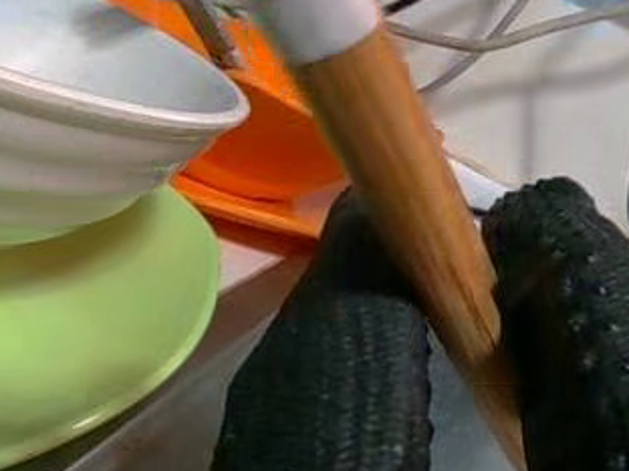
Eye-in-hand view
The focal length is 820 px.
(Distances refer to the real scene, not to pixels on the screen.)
Point (59, 220) lies at a distance from point (269, 254) of about 16.7 centimetres.
Of the two, point (103, 101) and point (269, 254), the one nearest the camera is point (103, 101).
Between point (154, 329) and point (99, 101), the one closer to the camera is point (99, 101).
The range from the camera to point (269, 248) is 34.1 centimetres.
From the viewpoint of this photo, point (89, 431) is 18.2 centimetres away.
The 3D distance between point (89, 431) and point (269, 248) comes to 16.6 centimetres.
